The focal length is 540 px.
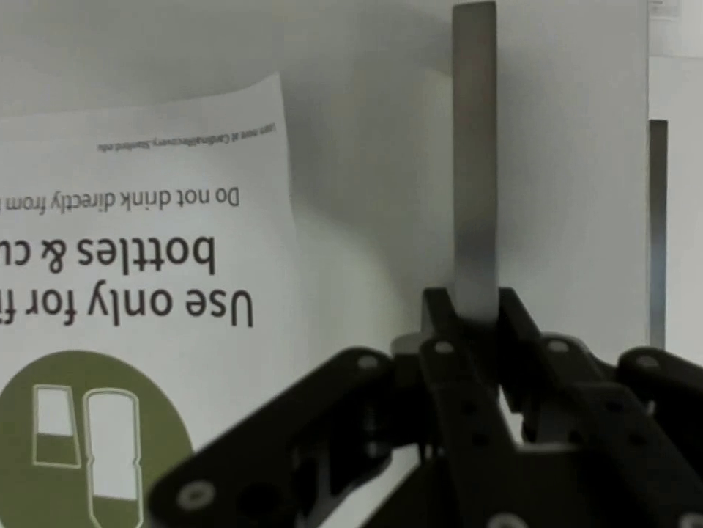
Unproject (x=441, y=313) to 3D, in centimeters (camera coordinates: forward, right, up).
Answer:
(14.9, 2.5, -1.4)

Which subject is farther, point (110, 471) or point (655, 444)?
point (110, 471)

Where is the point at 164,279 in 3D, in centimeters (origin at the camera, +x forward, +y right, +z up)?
(22.4, -7.7, -0.6)

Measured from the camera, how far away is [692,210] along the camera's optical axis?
12.37 inches

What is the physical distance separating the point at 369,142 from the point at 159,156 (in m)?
0.089

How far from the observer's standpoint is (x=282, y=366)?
212mm

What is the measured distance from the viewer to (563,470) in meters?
0.089

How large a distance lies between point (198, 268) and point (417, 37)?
122 mm

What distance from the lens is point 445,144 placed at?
0.609 feet

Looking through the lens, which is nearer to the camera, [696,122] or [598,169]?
[598,169]

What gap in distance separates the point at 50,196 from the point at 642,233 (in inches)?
9.17

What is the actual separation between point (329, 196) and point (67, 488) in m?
0.170

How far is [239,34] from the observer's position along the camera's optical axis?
0.690ft

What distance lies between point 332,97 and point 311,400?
5.07 inches

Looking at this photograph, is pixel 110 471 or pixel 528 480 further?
pixel 110 471

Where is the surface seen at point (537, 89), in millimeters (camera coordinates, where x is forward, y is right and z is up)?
(177, 62, 58)

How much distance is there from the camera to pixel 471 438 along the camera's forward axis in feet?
0.288

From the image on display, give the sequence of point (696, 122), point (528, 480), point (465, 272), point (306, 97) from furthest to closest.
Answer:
point (696, 122)
point (306, 97)
point (465, 272)
point (528, 480)

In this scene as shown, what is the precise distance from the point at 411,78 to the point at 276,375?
0.123 m

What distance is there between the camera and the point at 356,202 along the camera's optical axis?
0.652 feet

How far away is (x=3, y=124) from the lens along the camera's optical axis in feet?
0.784

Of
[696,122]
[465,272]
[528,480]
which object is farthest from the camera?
[696,122]

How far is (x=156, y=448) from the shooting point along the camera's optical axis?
0.742 ft
